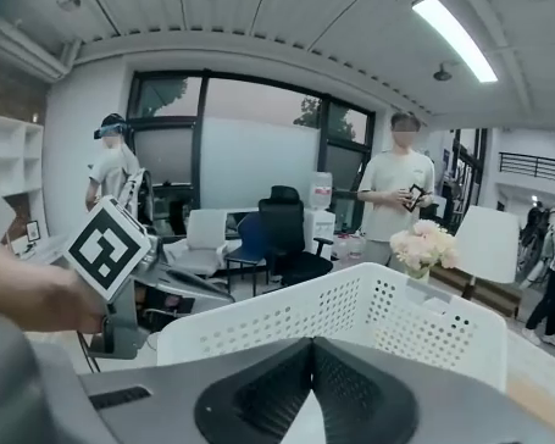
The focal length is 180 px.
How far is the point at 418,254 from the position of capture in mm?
270

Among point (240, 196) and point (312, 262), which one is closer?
point (312, 262)

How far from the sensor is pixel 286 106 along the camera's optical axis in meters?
2.45

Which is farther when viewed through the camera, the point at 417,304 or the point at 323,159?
the point at 323,159

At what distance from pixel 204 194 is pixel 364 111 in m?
2.79

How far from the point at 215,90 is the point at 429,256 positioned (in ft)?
9.29

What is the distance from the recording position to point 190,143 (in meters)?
2.26

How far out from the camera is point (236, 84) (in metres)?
2.24

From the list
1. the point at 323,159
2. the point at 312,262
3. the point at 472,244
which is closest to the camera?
the point at 472,244

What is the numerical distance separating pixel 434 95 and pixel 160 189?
420.1cm

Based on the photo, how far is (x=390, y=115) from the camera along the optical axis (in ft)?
8.11

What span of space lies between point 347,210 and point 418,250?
2947 mm

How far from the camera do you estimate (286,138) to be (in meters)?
2.53

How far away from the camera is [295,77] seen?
219.8cm

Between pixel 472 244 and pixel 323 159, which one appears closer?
pixel 472 244

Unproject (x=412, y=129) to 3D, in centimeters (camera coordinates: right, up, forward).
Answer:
(83.4, 63.6, 94.8)

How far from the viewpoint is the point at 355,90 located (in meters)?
2.28

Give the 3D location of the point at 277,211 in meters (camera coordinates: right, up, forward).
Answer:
(-0.002, 0.099, 1.770)

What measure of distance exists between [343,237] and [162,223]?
253.3 cm

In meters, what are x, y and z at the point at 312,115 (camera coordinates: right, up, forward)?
(0.464, 1.597, 2.566)

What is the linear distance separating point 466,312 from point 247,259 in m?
1.78

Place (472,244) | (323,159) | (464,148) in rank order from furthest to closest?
(464,148) > (323,159) > (472,244)

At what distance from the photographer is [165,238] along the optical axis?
95.85 inches
